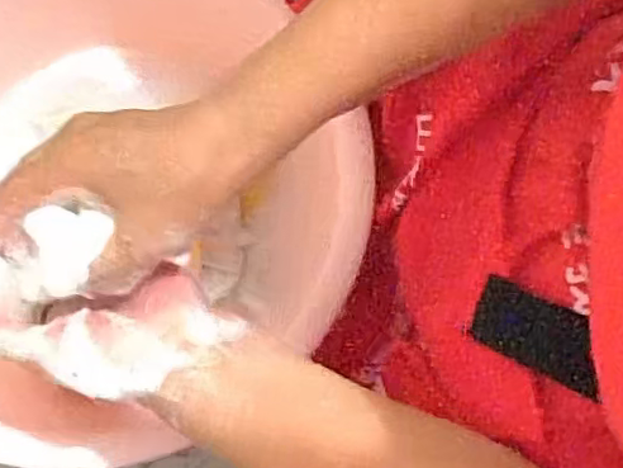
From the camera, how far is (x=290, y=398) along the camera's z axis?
1.102 feet

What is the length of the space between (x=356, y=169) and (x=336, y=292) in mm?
102

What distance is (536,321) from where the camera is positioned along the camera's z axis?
0.351m

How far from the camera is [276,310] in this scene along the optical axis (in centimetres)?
60.5

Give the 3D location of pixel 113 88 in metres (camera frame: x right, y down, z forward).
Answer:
(-0.174, -0.127, 0.657)

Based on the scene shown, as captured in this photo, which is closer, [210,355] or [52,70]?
[210,355]

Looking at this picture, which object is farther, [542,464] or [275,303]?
[275,303]

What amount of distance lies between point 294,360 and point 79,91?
1.281 ft

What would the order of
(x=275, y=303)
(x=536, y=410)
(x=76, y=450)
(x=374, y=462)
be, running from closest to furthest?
1. (x=374, y=462)
2. (x=536, y=410)
3. (x=76, y=450)
4. (x=275, y=303)

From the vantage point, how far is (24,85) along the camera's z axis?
2.016 feet

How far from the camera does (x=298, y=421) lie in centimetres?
32.6

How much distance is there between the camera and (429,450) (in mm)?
311

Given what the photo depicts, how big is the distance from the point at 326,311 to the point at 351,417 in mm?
287

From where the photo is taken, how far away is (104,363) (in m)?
0.360

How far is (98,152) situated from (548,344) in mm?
223

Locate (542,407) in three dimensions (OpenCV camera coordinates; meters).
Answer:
(0.107, 0.081, 0.345)

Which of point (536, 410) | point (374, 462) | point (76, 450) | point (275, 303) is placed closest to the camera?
point (374, 462)

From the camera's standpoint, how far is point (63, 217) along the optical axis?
0.344 meters

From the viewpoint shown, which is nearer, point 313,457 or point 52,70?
point 313,457

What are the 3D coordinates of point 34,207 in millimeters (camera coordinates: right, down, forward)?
(-125, -12, 336)

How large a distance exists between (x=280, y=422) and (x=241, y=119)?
136 mm

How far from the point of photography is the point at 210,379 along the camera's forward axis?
1.144ft

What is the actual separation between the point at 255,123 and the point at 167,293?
10.0 cm
